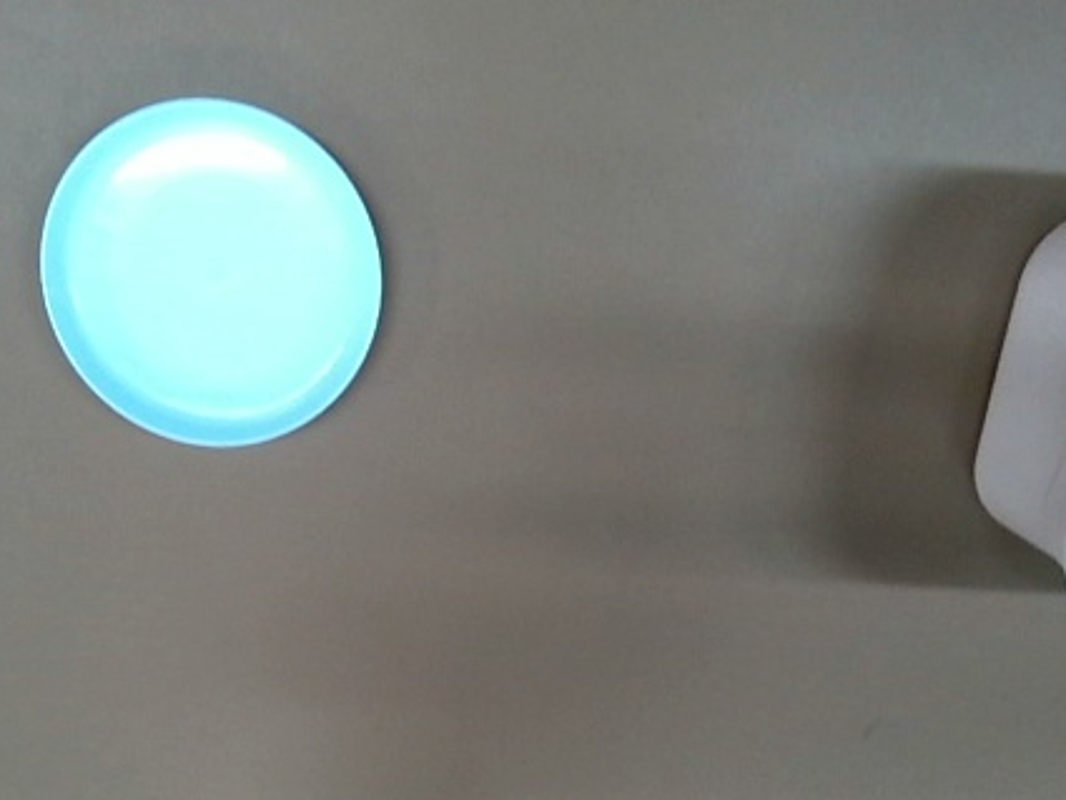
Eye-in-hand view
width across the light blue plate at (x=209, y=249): 185 mm
